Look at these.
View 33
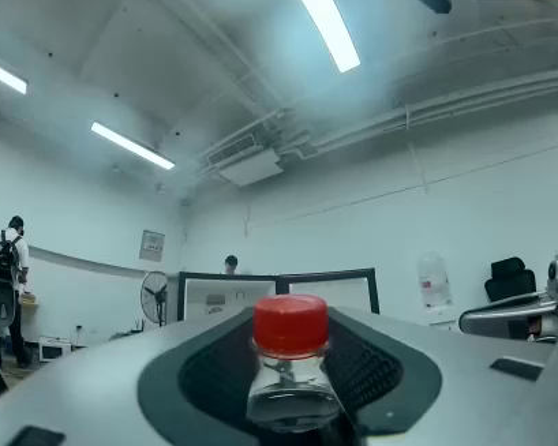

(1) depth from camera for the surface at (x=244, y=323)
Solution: approx. 0.3 feet
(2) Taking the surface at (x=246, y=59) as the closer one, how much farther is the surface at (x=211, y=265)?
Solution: approx. 6.1 feet
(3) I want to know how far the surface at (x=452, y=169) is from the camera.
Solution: approx. 6.3 feet
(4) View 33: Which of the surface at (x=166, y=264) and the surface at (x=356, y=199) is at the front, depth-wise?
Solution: the surface at (x=356, y=199)
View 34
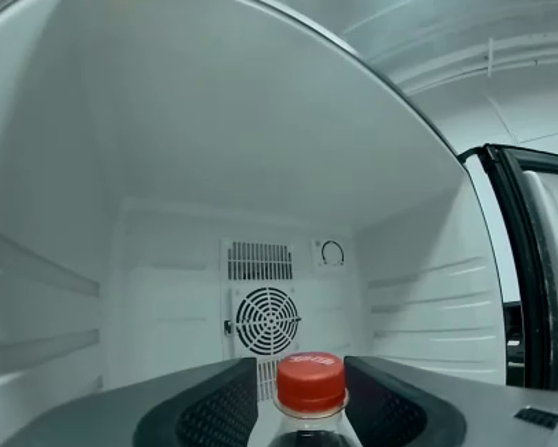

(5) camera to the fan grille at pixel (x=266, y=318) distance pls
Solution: approx. 0.8 feet
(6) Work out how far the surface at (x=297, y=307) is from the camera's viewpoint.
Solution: approx. 0.9 feet
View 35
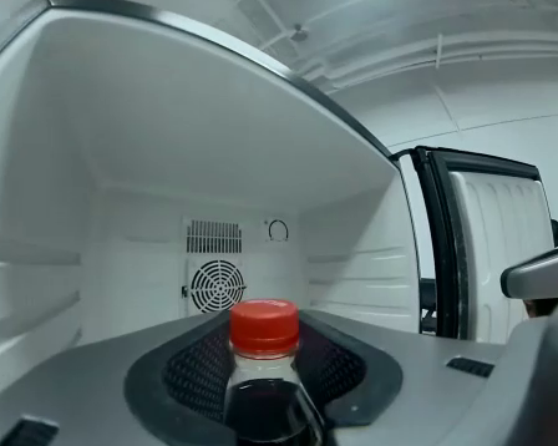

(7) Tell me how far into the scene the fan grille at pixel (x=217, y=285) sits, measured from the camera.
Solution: approx. 0.8 feet
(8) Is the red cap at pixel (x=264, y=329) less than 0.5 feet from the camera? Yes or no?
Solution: yes
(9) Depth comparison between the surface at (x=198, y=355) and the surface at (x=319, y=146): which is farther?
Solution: the surface at (x=319, y=146)
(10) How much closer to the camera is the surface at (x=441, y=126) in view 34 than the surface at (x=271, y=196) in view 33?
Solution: 5.4 feet
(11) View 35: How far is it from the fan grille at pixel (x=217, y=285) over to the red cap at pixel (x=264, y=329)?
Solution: approx. 0.6 feet
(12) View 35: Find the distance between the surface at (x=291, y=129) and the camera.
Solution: approx. 0.5 feet
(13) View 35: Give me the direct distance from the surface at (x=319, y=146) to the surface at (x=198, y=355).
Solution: approx. 0.6 feet
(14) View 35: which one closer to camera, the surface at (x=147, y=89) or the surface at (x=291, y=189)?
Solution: the surface at (x=147, y=89)
